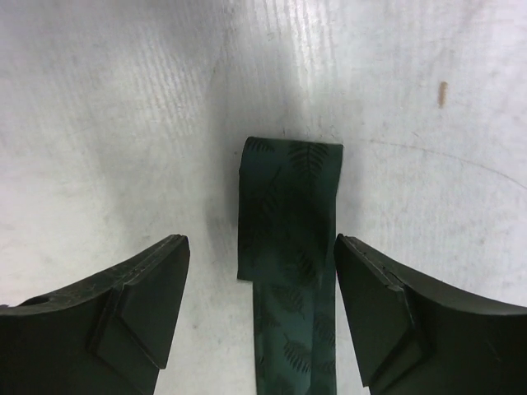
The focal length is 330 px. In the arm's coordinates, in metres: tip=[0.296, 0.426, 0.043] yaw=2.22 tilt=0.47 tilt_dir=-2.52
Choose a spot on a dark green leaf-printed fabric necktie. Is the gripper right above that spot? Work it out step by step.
Dark green leaf-printed fabric necktie: pixel (288, 177)
Spot straight below the gripper: (255, 237)
Gap right in the picture ≈ 0.014 m
Gap up in the picture ≈ 0.030 m
Picture right, in the arm's axes = (cos(yaw), sin(yaw)) = (cos(2.22), sin(2.22)) = (-0.605, 0.797)
Picture up, in the arm's axes = (-sin(yaw), cos(yaw)) = (-0.797, -0.605)
Move = gap right × picture right + gap up × picture up = 0.014 × (-0.605, 0.797) + 0.030 × (-0.797, -0.605) = (-0.032, -0.007) m
Target = tip + move = (0.296, 0.426) + (-0.032, -0.007) = (0.264, 0.419) m
Length of the move = √((-0.032)² + (-0.007)²) = 0.033 m
Lined up (within 0.02 m)? 0.033 ≥ 0.02, so no
